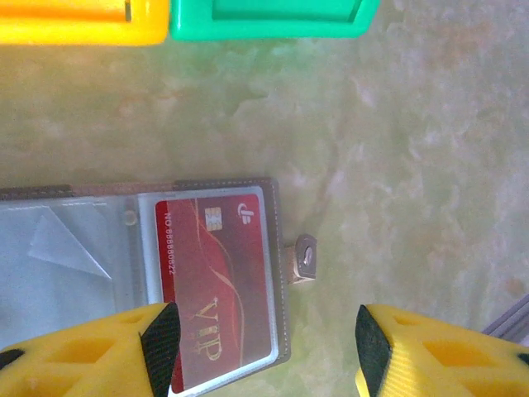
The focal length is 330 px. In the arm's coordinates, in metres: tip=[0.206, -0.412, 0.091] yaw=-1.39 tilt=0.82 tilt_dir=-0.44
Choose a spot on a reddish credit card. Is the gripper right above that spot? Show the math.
Reddish credit card: pixel (210, 236)
Where the gripper would land: (194, 276)
Error right in the picture ~ 0.007 m
Error up in the picture ~ 0.019 m
Picture right, in the arm's axes = (cos(yaw), sin(yaw)) = (cos(-1.39), sin(-1.39)) = (0.180, -0.984)
Picture up, in the arm's axes = (-sin(yaw), cos(yaw)) = (0.984, 0.180)
Move = error right * picture right + error up * picture up = 0.007 * (0.180, -0.984) + 0.019 * (0.984, 0.180) = (0.020, -0.003) m
Target = tip + move = (0.206, -0.412) + (0.020, -0.003) = (0.226, -0.415) m
Distance to move = sqrt(0.020**2 + (-0.003)**2) = 0.02022 m
Lined up (within 0.02 m)? 0.02022 >= 0.02, so no
